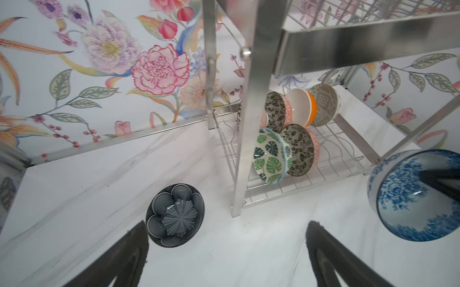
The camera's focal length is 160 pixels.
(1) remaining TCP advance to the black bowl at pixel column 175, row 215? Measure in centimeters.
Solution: 18.4
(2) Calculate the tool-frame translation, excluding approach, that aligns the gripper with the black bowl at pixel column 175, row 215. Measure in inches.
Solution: left 4.5 / down 8.4
